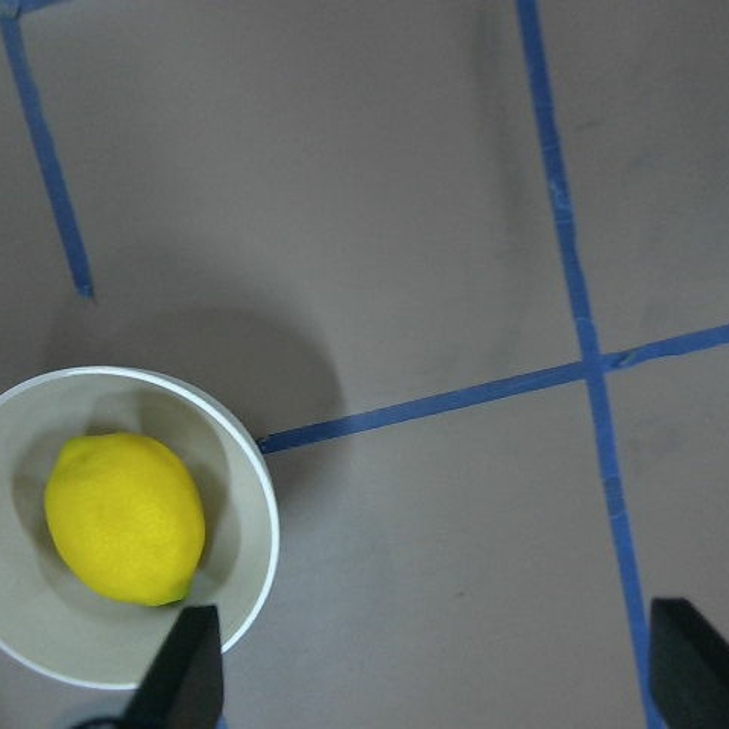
How far apart are the fingertips and the bowl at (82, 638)?
A: 0.25 m
B: 1.01 m
C: 0.50 m
A

How should I move, left or right, to get my gripper in line with the lemon?
A: right
B: left
B

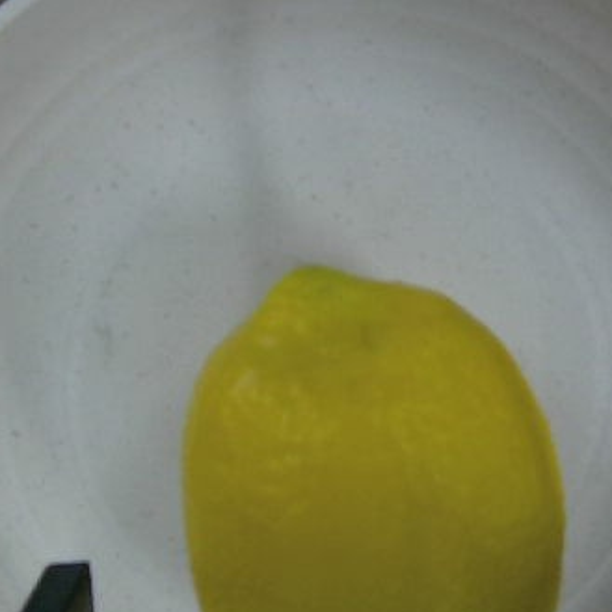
How far apart are the fingertips and the bowl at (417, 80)?
A: 0.06 m
B: 0.03 m
C: 0.10 m
D: 0.04 m
C

